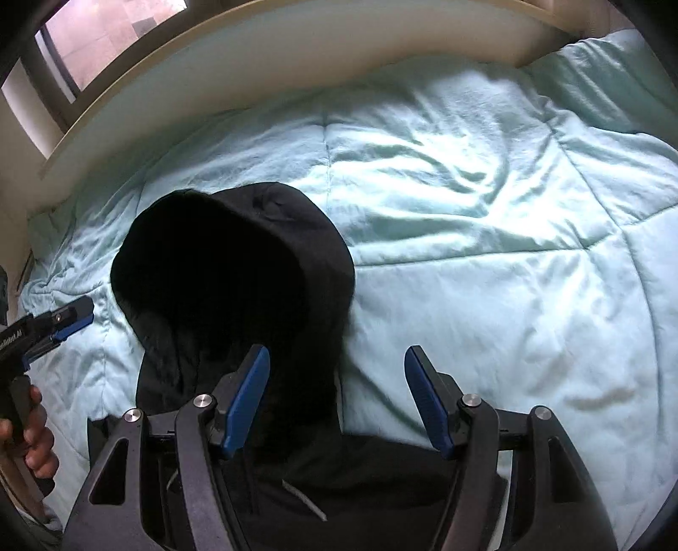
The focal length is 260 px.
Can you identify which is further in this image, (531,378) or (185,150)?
(185,150)

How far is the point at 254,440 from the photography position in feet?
0.557

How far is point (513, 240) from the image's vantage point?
0.216m

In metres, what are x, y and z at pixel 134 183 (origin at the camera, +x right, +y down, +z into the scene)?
(-0.392, -0.190, 0.362)

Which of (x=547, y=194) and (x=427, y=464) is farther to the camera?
(x=547, y=194)

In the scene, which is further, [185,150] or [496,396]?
[185,150]

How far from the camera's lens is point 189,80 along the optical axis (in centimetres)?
29.3

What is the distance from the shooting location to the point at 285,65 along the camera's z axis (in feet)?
1.012

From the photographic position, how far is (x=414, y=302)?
0.220 metres

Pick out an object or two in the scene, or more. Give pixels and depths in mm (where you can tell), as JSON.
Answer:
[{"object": "hood", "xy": [237, 271]}, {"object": "bedspread", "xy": [487, 221], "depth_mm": 229}, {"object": "window", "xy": [110, 30]}, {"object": "curved pale headboard", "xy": [254, 46]}]

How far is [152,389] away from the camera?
19.6 cm

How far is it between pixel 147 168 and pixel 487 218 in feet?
1.808

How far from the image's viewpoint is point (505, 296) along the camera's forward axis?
0.654 ft

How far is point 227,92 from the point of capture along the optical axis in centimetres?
33.7

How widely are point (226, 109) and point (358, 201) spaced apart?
0.340 metres

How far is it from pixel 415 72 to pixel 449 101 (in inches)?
3.02

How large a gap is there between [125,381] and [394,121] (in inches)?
19.14

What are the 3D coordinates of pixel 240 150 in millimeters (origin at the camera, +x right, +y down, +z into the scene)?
(-142, -190, 324)
